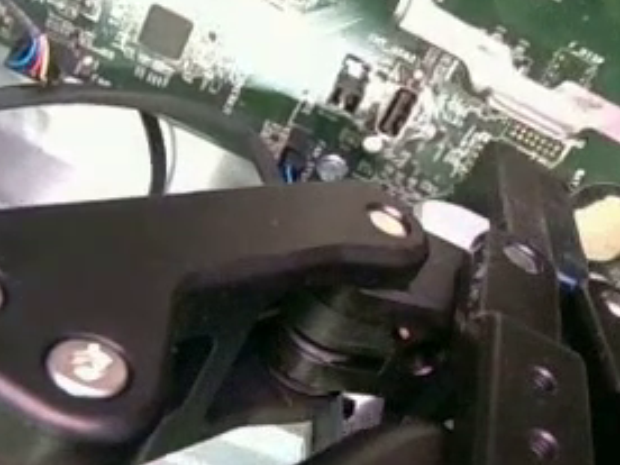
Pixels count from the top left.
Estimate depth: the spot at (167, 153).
10 inches
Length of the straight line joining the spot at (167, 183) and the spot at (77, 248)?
7 inches
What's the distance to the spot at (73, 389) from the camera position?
3 inches
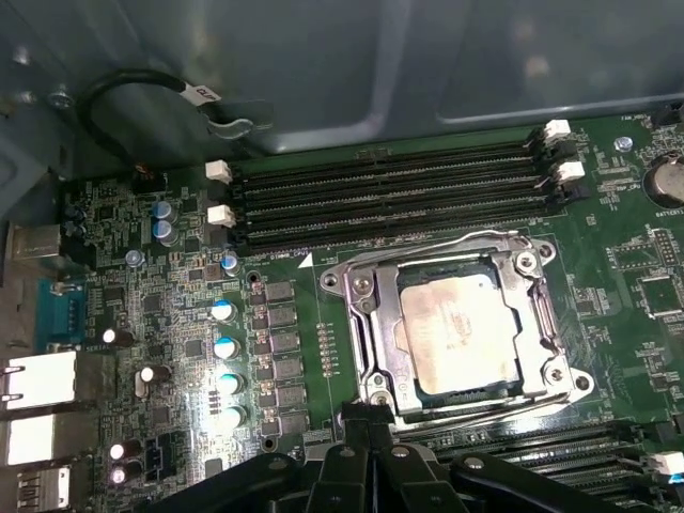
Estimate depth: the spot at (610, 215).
8 inches
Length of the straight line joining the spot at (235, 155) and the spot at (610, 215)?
7 inches
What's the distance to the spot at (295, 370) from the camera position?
6 inches
